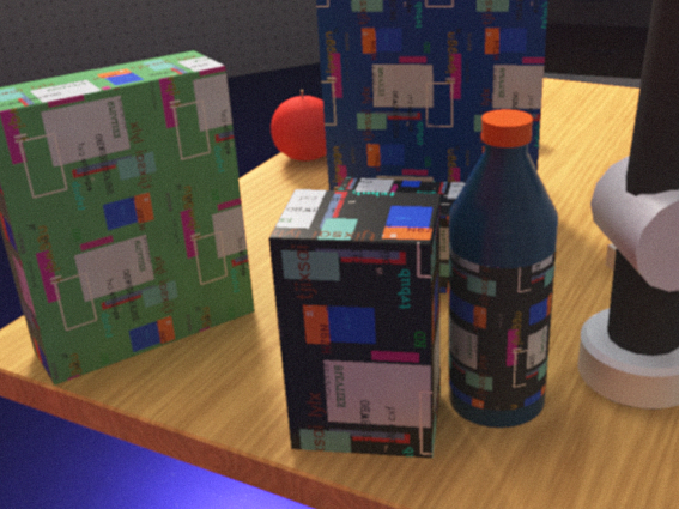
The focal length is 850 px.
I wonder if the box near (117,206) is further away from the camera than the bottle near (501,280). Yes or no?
Yes.

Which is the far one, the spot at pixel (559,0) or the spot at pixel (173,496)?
The spot at pixel (559,0).

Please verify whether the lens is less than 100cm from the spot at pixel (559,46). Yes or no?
No.

